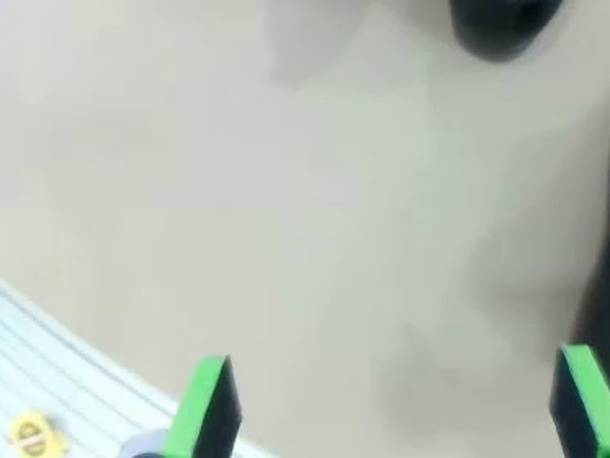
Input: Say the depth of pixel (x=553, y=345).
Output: 36.7cm
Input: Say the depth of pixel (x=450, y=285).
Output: 38.2cm
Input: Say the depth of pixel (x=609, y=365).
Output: 29.7cm
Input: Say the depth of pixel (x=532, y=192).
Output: 37.3cm
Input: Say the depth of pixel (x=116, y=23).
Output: 43.6cm
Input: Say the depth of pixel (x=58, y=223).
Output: 44.0cm
